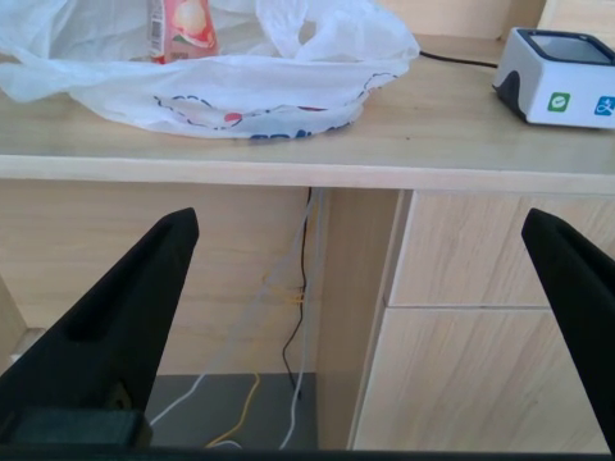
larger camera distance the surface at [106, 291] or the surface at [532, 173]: the surface at [532, 173]
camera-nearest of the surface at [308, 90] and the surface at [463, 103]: the surface at [308, 90]
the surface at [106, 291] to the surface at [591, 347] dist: 10.9 centimeters
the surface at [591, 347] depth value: 9.2 centimeters
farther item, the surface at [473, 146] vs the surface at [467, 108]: the surface at [467, 108]
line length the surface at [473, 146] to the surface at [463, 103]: 11.3 centimeters
